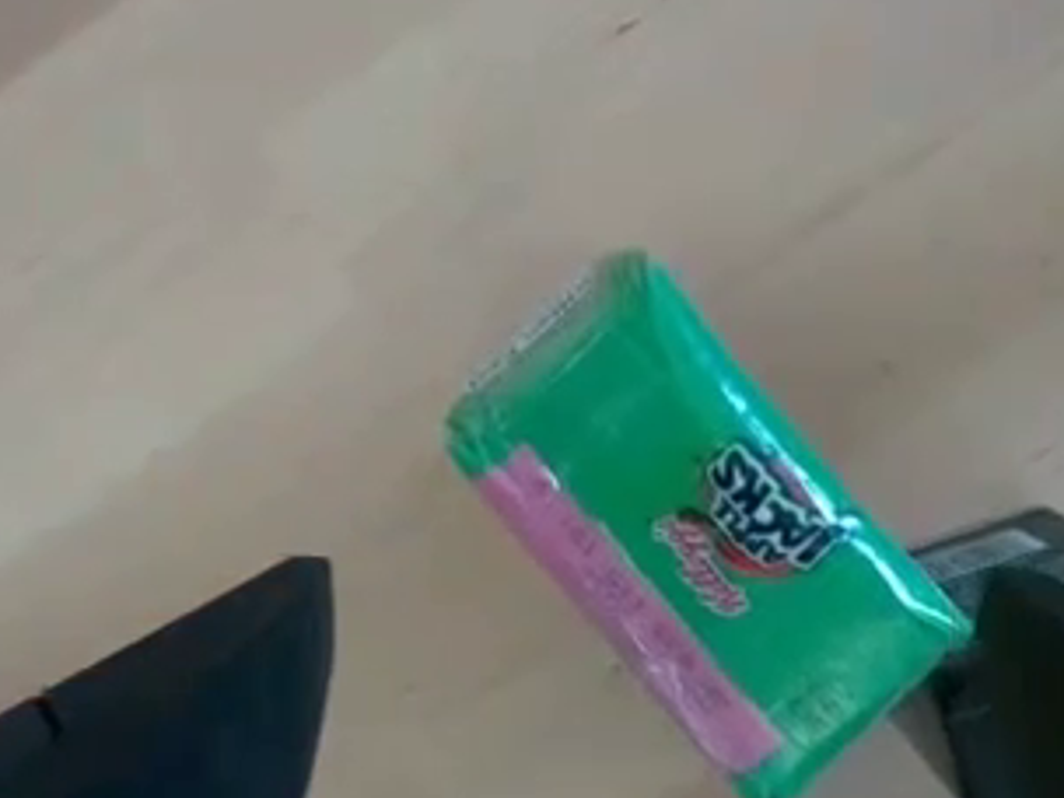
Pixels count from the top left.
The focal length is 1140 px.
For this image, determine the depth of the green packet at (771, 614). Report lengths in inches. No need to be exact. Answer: 6 in
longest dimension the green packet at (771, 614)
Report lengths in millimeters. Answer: 72 mm
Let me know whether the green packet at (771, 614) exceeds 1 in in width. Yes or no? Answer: yes
